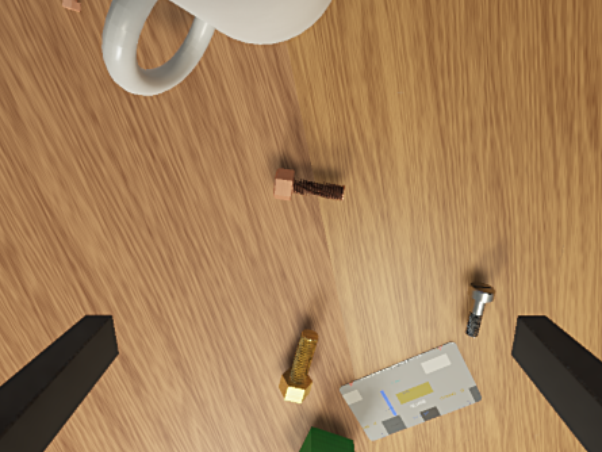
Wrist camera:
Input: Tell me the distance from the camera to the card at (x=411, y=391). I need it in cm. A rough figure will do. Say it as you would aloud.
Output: twenty-seven centimetres
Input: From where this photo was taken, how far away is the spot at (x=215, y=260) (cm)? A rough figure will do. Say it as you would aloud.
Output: twenty-four centimetres
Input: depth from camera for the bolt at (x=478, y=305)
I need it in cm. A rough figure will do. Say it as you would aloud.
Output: twenty-three centimetres
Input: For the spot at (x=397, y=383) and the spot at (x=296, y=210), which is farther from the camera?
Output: the spot at (x=397, y=383)
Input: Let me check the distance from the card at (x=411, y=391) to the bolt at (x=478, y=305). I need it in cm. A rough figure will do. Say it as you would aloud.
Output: eight centimetres
